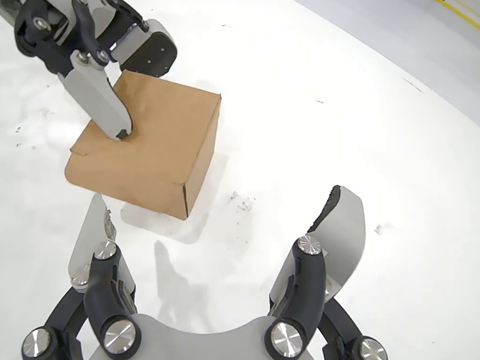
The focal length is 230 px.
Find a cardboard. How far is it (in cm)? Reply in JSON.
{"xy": [156, 169], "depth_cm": 14.8}
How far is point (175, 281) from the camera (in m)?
0.20
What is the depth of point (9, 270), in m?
0.20
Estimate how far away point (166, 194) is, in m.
0.16
